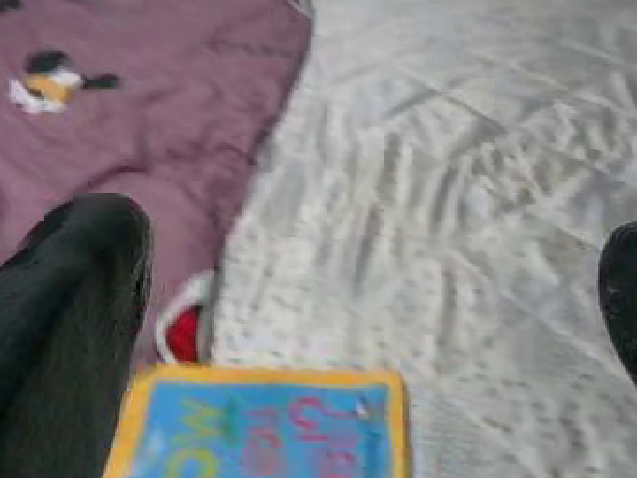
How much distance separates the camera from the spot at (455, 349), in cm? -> 51.6 cm
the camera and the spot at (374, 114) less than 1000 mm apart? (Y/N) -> Y
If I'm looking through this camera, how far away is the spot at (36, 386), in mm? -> 65 mm
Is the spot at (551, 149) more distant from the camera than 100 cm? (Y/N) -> N
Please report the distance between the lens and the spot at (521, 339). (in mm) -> 517 mm
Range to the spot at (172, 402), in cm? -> 48.8 cm
